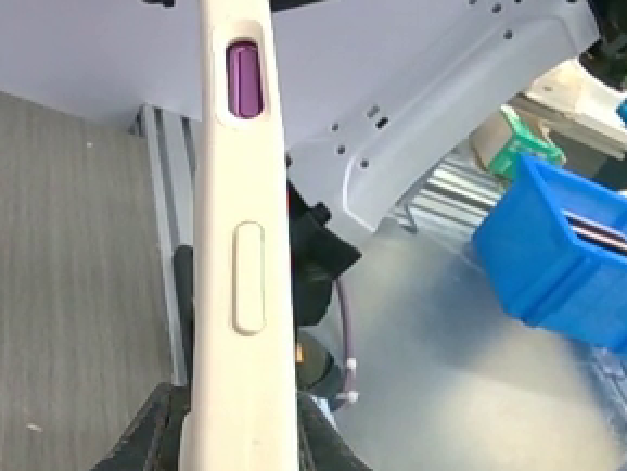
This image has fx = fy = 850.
The surface at column 129, row 220 lies at roughly 685 millimeters from the camera.
The segment joining the surface at column 129, row 220 and the surface at column 395, row 448 has a length of 277 millimeters.
The z-distance from the camera to the surface at column 395, row 448 is 644 millimeters.
In camera coordinates, the surface at column 9, row 27 has a depth of 740 millimeters.
